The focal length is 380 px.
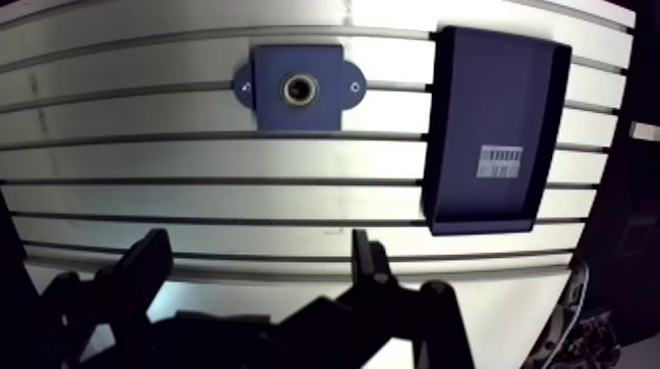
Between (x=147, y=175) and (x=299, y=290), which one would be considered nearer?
(x=147, y=175)

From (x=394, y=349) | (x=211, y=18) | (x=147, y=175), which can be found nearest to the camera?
(x=211, y=18)

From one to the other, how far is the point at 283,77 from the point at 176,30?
0.373ft

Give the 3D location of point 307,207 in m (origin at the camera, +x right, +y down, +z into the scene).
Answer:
(-0.019, 0.013, 0.394)

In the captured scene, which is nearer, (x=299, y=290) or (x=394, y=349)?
(x=299, y=290)

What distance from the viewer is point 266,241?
41.5 cm

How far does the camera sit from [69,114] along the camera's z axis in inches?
13.19

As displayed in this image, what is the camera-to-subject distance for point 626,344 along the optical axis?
2127 millimetres

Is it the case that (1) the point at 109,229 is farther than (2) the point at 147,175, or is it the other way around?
(1) the point at 109,229

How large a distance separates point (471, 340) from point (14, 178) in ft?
2.235

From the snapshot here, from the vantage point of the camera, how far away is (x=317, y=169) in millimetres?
373

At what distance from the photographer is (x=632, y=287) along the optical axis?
1.829 m

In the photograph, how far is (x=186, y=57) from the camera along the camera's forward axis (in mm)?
316

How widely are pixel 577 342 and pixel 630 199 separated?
35.70 inches

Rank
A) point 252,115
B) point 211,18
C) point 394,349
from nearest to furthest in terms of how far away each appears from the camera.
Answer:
point 211,18 < point 252,115 < point 394,349

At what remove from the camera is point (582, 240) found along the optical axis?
63.60 inches

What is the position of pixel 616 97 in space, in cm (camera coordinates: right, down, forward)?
(33.6, -11.3, 33.0)

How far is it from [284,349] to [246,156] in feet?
0.970

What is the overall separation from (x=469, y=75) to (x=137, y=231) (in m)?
0.402

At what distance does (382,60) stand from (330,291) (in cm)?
27.1

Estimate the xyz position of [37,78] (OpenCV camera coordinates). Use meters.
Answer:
(-0.319, -0.129, 0.311)

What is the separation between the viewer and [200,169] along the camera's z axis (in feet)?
1.216

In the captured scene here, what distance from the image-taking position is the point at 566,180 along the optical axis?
382 millimetres
